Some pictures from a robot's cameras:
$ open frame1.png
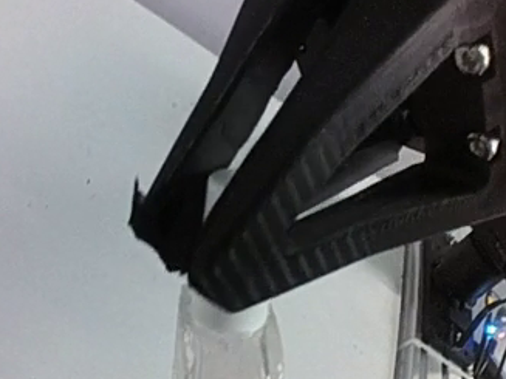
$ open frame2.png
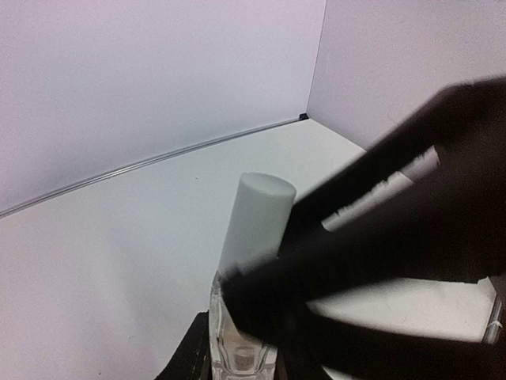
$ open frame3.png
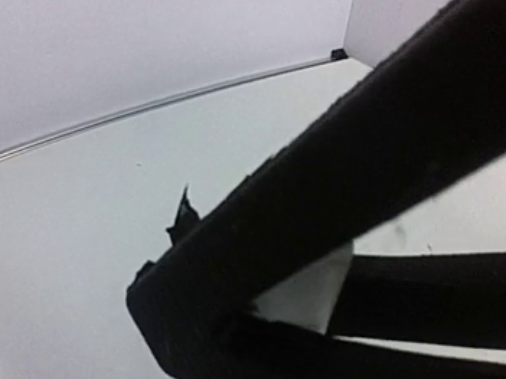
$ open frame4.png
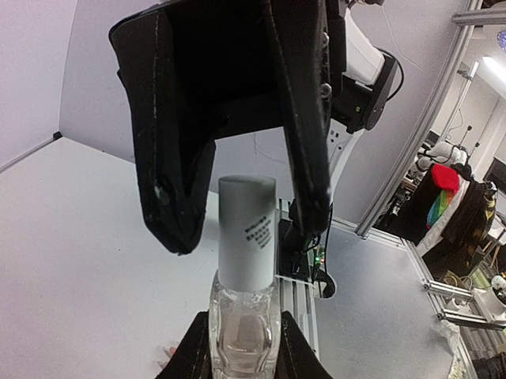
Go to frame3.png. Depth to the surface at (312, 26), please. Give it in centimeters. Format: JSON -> {"answer_cm": 81}
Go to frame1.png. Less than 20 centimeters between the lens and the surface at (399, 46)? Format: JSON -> {"answer": true}
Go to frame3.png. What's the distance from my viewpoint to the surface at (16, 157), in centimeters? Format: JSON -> {"answer_cm": 52}
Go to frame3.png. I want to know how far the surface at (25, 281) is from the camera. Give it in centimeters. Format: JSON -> {"answer_cm": 38}
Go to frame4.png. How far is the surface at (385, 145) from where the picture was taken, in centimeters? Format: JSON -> {"answer_cm": 69}
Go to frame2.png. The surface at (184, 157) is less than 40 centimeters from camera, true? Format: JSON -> {"answer": false}
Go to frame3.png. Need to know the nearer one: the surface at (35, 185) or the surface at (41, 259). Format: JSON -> {"answer": "surface at (41, 259)"}
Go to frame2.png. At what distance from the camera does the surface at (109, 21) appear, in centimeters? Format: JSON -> {"answer_cm": 40}
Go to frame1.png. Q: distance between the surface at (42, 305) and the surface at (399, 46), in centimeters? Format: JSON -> {"answer_cm": 28}
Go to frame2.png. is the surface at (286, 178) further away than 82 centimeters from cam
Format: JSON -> {"answer": false}
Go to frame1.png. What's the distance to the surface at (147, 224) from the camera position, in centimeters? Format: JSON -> {"answer_cm": 10}
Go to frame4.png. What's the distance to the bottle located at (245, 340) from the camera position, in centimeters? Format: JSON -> {"answer_cm": 7}
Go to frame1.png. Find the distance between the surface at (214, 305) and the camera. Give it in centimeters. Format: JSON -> {"answer_cm": 9}
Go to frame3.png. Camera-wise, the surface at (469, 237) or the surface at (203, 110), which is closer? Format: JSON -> {"answer": "surface at (469, 237)"}
